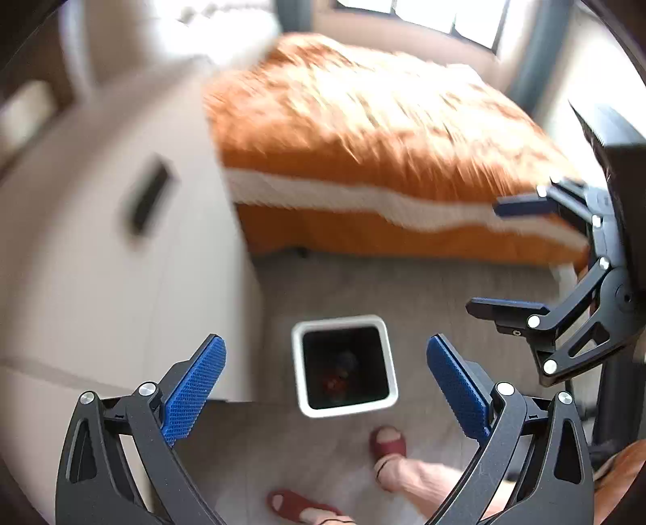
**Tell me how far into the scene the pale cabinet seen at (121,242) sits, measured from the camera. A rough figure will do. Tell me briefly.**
Roughly 13 centimetres.

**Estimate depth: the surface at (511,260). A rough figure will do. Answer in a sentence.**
I'd say 75 centimetres.

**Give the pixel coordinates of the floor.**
(424,290)

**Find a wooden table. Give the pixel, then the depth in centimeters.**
The camera can't see the wooden table from here.

